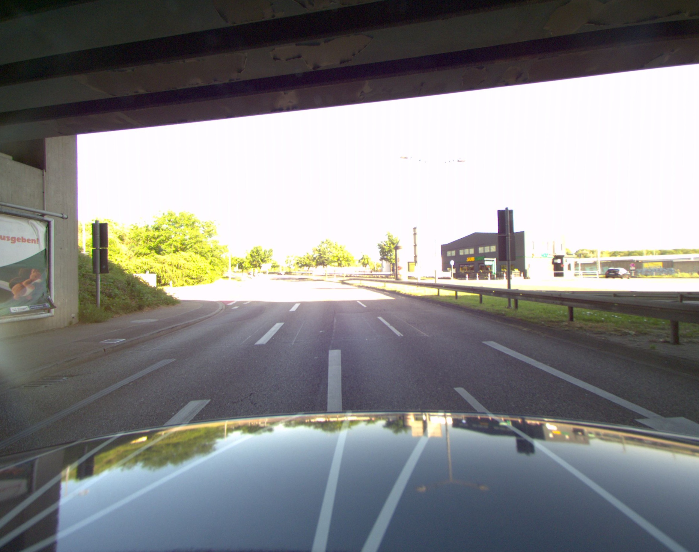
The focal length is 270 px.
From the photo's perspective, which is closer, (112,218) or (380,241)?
(380,241)

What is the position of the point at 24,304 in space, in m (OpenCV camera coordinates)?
(-8.24, 0.73, 6.97)

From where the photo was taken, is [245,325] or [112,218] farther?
[112,218]

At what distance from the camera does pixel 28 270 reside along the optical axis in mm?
7099

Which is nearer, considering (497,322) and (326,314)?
(497,322)

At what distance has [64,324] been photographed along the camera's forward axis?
8091 millimetres

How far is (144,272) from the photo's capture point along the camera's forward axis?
41.7m

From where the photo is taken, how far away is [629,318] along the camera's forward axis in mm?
4977

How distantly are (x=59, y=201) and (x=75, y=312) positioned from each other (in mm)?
3326

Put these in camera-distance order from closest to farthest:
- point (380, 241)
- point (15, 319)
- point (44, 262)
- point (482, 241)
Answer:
point (15, 319) → point (44, 262) → point (482, 241) → point (380, 241)

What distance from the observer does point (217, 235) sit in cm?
6246

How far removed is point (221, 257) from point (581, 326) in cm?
5850

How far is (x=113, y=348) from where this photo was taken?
639 cm

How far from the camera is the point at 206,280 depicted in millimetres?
47110

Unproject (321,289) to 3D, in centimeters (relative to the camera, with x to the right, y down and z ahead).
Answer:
(-296, 149, 2972)

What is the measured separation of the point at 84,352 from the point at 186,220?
54614 mm

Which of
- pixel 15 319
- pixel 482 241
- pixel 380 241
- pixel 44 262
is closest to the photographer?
pixel 15 319

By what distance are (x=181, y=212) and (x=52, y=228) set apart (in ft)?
172

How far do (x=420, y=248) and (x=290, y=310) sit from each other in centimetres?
1480

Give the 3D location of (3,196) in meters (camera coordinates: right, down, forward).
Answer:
(-8.47, -1.95, 6.70)

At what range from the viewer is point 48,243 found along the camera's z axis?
24.7 feet

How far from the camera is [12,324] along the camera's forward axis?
264 inches

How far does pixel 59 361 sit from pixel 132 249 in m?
57.6
